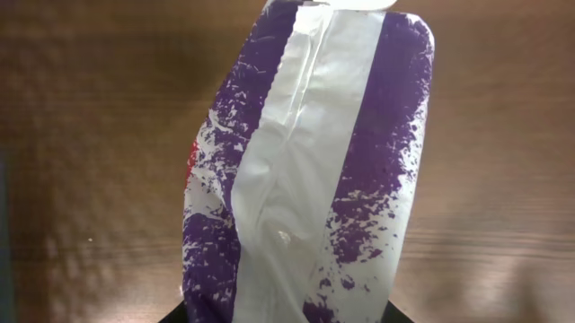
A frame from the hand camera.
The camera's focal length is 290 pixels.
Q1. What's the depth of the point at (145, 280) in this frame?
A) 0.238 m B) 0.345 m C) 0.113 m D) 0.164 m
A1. B

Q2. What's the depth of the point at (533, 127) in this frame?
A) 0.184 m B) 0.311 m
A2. B

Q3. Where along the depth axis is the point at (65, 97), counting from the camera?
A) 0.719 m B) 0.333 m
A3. B

